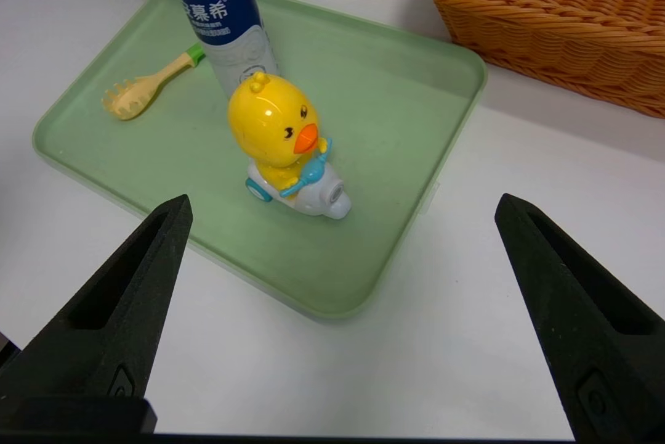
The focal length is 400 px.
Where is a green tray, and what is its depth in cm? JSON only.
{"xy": [391, 82], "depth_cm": 36.3}
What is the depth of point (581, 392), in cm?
7.6
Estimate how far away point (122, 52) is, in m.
0.443
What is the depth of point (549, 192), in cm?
30.1
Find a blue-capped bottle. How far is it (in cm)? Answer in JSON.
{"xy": [226, 23], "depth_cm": 26.2}
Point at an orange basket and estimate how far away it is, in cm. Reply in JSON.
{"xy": [609, 48], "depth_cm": 26.1}
